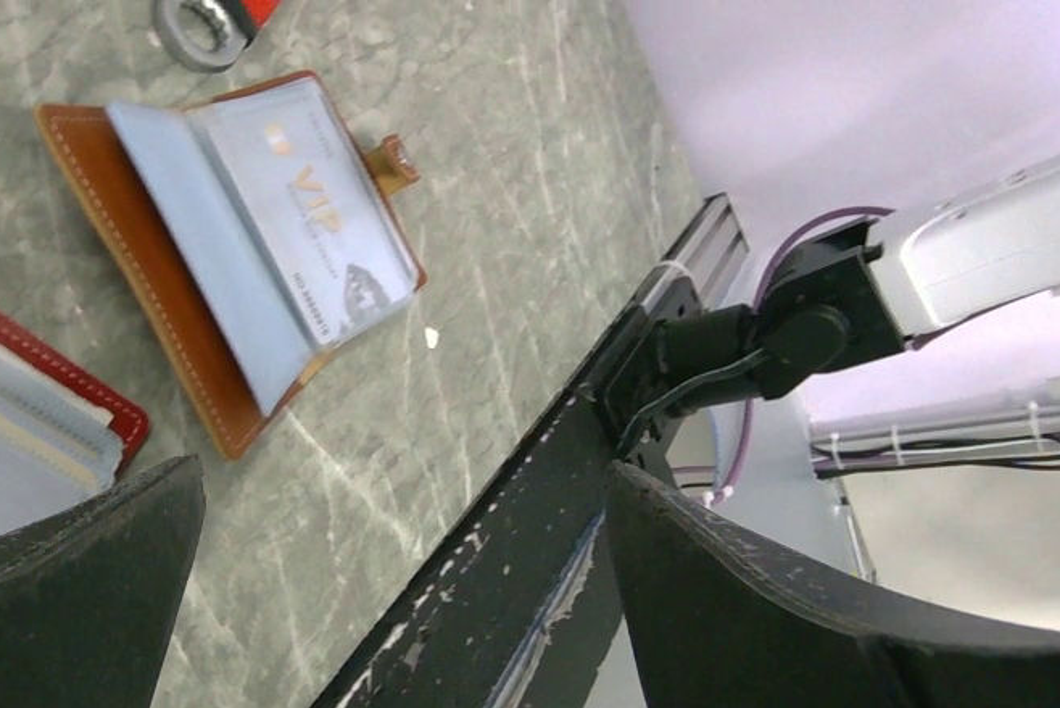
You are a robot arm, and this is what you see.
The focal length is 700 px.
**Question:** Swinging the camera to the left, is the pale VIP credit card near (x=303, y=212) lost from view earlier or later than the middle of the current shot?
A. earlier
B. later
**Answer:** B.

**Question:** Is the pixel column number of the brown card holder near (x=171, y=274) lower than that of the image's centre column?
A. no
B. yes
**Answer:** B.

